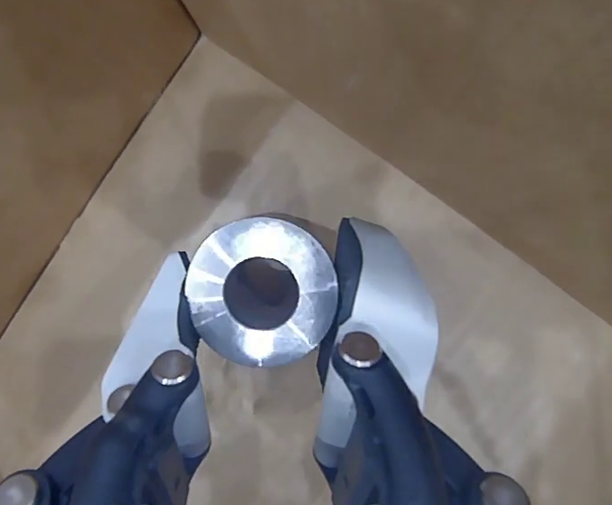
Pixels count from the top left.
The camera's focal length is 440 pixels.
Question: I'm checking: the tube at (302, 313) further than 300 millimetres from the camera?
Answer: no

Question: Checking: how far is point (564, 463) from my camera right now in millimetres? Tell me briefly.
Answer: That's 175 millimetres.

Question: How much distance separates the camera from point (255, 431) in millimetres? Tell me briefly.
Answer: Its depth is about 186 millimetres.

